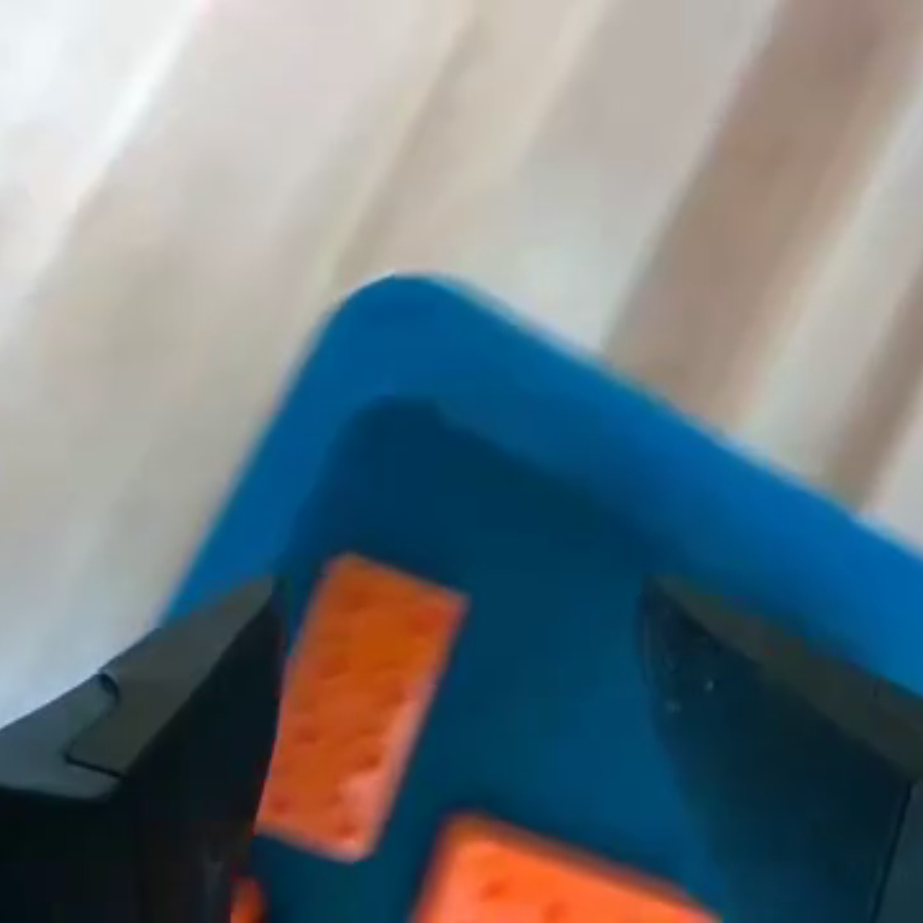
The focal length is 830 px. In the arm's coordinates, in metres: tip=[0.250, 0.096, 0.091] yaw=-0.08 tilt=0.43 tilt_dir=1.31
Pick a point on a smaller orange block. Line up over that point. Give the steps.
Smaller orange block: pixel (380, 624)
Where the gripper would land: (416, 579)
Offset right in the picture ≈ -0.008 m
Offset up in the picture ≈ -0.010 m
Picture right, in the arm's axes = (cos(yaw), sin(yaw)) = (cos(-0.08), sin(-0.08)) = (0.997, -0.080)
Picture up, in the arm's axes = (-sin(yaw), cos(yaw)) = (0.080, 0.997)
Move = offset right × picture right + offset up × picture up = -0.008 × (0.997, -0.080) + (-0.010) × (0.080, 0.997) = (-0.009, -0.009) m
Goal = tip + move = (0.250, 0.096) + (-0.009, -0.009) = (0.241, 0.087) m
Length of the move = √((-0.009)² + (-0.009)²) = 0.013 m
Already lined up (within 0.02 m)? 0.013 < 0.02, so yes
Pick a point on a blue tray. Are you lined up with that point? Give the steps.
Blue tray: pixel (465, 460)
Where the gripper would land: (416, 579)
Offset right in the picture ≈ 0.015 m
Offset up in the picture ≈ 0.029 m
Picture right, in the arm's axes = (cos(yaw), sin(yaw)) = (cos(-0.08), sin(-0.08)) = (0.997, -0.080)
Picture up, in the arm's axes = (-sin(yaw), cos(yaw)) = (0.080, 0.997)
Move = offset right × picture right + offset up × picture up = 0.015 × (0.997, -0.080) + 0.029 × (0.080, 0.997) = (0.017, 0.028) m
Goal = tip + move = (0.250, 0.096) + (0.017, 0.028) = (0.267, 0.124) m
Length of the move = √(0.017² + 0.028²) = 0.033 m
Lined up (within 0.02 m)? 0.033 ≥ 0.02, so no
